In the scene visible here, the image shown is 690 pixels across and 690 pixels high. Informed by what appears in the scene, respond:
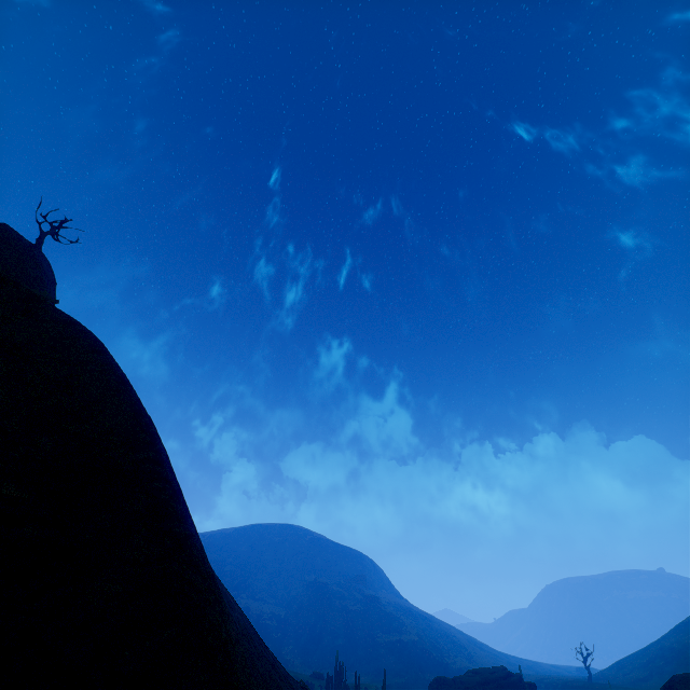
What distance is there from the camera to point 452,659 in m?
78.3

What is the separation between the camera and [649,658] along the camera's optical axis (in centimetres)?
7131

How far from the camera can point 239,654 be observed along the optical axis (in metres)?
8.24

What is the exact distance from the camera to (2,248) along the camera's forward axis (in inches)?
689

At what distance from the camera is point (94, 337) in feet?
39.4

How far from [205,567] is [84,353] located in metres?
7.70

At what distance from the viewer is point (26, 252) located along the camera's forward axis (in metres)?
19.0

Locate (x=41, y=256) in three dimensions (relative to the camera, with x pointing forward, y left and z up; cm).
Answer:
(2106, 1853, 543)

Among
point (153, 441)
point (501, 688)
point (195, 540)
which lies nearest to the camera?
point (195, 540)

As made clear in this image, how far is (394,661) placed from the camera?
71062 mm

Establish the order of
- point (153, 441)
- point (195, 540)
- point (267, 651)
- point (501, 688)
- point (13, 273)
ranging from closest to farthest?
point (195, 540), point (153, 441), point (13, 273), point (267, 651), point (501, 688)

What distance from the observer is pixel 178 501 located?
30.2 ft

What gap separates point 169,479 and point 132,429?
1.99 meters

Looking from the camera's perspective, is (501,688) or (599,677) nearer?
(501,688)

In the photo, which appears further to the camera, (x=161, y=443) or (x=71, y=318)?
(x=71, y=318)

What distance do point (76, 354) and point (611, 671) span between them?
116 metres

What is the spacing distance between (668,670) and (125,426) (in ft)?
343

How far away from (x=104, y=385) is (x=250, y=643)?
1473cm

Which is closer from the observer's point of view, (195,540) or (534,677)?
(195,540)

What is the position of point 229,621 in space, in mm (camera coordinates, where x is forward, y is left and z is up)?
(8383, 2816, -6719)

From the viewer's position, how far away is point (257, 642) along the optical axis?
725 inches

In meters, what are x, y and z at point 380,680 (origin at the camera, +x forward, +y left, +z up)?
(66.44, -6.75, -64.67)

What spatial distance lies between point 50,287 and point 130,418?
16.1 m
